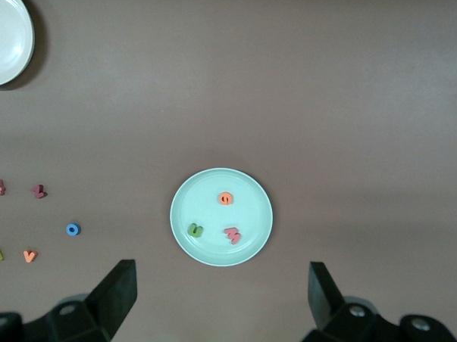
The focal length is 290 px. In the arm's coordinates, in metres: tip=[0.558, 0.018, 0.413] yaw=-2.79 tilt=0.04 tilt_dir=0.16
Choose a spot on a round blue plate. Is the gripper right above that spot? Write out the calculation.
Round blue plate: pixel (195, 205)
Where the gripper would land: (245, 169)
Offset right in the image ≈ -0.100 m
Offset up in the image ≈ -0.071 m
Image right, in the arm's axes = (cos(yaw), sin(yaw)) = (cos(-2.79), sin(-2.79)) = (-0.939, -0.344)
Image up, in the arm's axes = (-sin(yaw), cos(yaw)) = (0.344, -0.939)
Move = offset right · image right + offset up · image up = -0.100 · (-0.939, -0.344) + (-0.071) · (0.344, -0.939) = (0.069, 0.101) m
New position = tip + move = (0.558, 0.018) + (0.069, 0.101) = (0.627, 0.119) m
Distance to move = √(0.069² + 0.101²) = 0.122 m
Lined up (within 0.02 m)? 0.122 ≥ 0.02, so no
